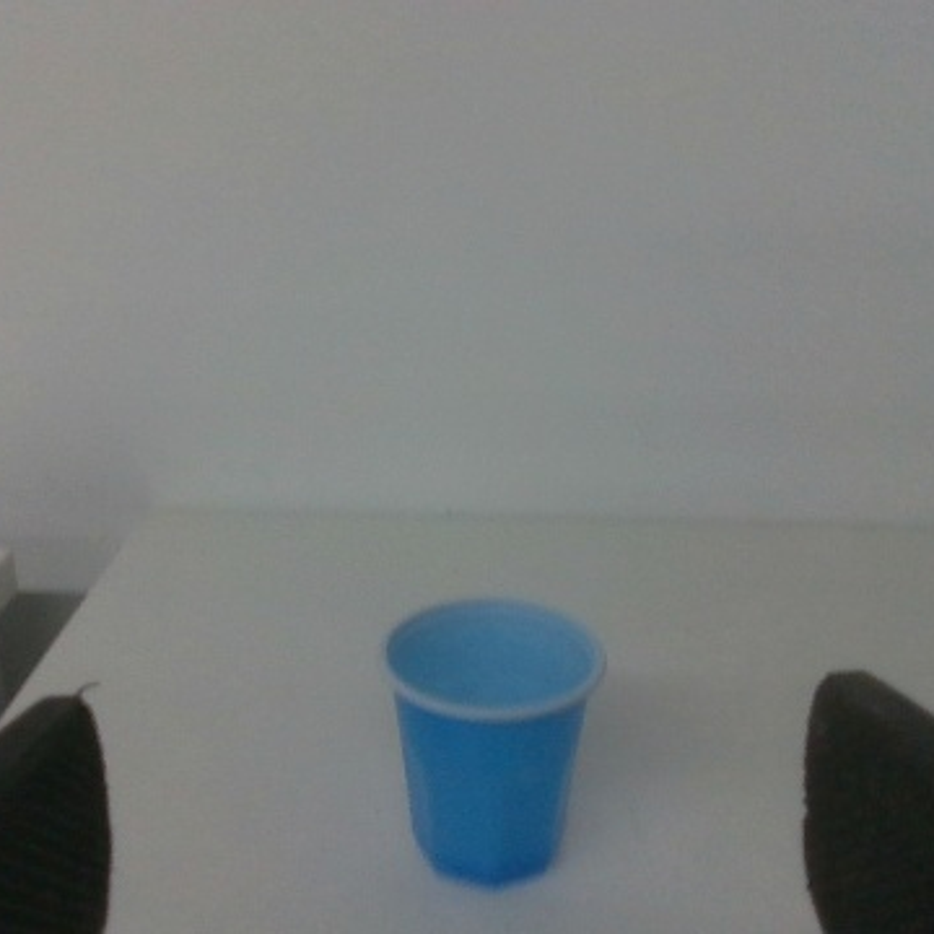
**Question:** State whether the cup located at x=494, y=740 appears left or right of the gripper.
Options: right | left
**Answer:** right

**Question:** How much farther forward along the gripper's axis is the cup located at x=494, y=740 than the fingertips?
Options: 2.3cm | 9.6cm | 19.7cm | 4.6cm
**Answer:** 19.7cm

